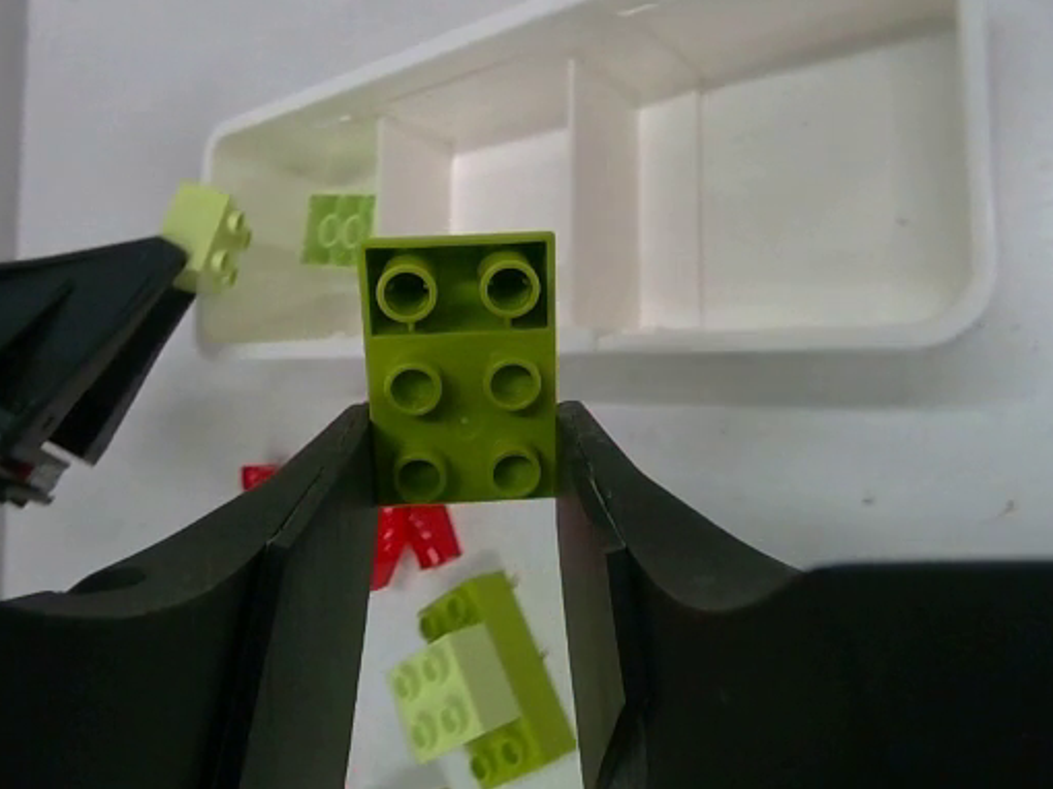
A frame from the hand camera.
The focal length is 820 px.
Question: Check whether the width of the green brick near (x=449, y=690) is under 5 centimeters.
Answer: Yes.

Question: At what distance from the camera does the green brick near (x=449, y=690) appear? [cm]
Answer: 25.6 centimeters.

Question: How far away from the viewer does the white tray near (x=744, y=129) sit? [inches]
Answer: 9.6 inches.

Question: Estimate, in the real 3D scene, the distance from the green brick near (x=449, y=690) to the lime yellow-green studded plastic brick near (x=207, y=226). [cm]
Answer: 17.4 centimeters.

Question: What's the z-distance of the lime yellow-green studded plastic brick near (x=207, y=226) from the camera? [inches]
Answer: 11.1 inches.

